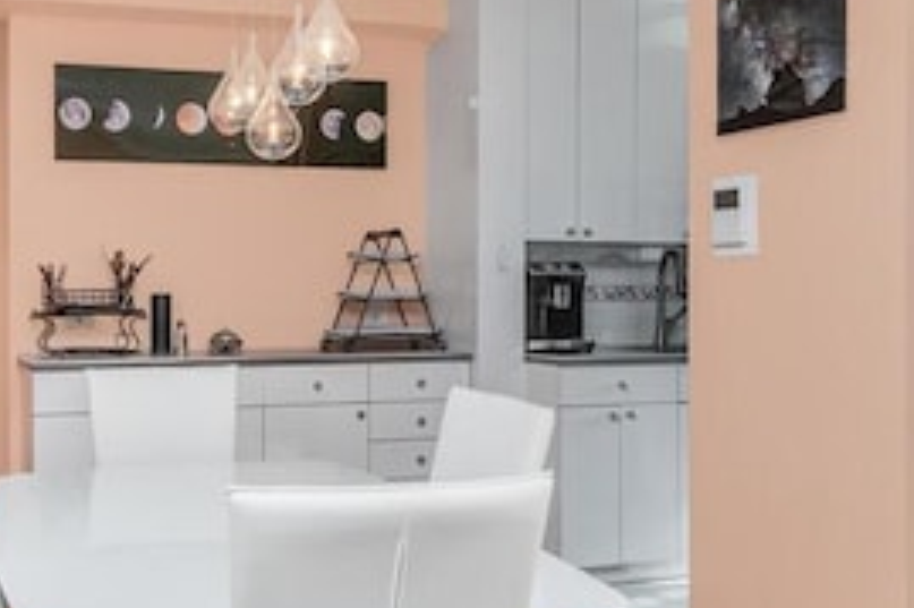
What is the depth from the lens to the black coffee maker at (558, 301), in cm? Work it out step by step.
Opposite edges: (558, 261), (558, 352)
Real size across the view ≈ 38.0 cm
Size in pixels = 352 - 261 = 91 px
Focal length ≈ 1170 px
Distance = focal length × real size / size in pixels = 1170 × 38.0 / 91 = 488.6 cm
